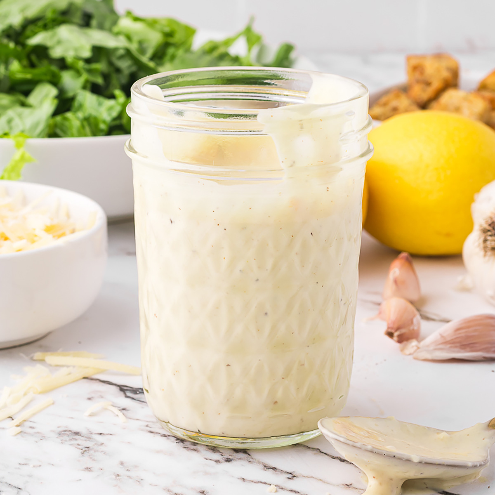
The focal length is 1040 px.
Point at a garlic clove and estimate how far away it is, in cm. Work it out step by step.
Position in the image: (402, 279)
Opposite edges: (401, 252), (404, 298)
Apparent size = sqrt((404 - 401)^2 + (298 - 252)^2) = 46 px
Physical size ≈ 1.6 cm
Depth = focal length * physical size / apparent size = 1040 * 1.6 / 46 = 36.2 cm
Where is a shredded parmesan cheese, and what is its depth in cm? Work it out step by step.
Position in the image: (91, 364)
Opposite edges: (45, 358), (140, 369)
Apparent size = sqrt((140 - 45)^2 + (369 - 358)^2) = 96 px
Physical size ≈ 3.0 cm
Depth = focal length * physical size / apparent size = 1040 * 3.0 / 96 = 32.5 cm
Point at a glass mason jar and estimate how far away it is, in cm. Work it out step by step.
Position in the image: (248, 248)
Opposite edges: (245, 447), (251, 67)
Apparent size = sqrt((251 - 245)^2 + (447 - 67)^2) = 380 px
Physical size ≈ 10.1 cm
Depth = focal length * physical size / apparent size = 1040 * 10.1 / 380 = 27.6 cm
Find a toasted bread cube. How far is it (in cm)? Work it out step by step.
Position in the image: (463, 104)
Opposite edges: (435, 100), (490, 109)
Apparent size = sqrt((490 - 435)^2 + (109 - 100)^2) = 56 px
Physical size ≈ 2.5 cm
Depth = focal length * physical size / apparent size = 1040 * 2.5 / 56 = 46.4 cm
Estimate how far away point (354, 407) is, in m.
0.311
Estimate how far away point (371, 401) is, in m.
0.315
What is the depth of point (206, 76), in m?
0.298
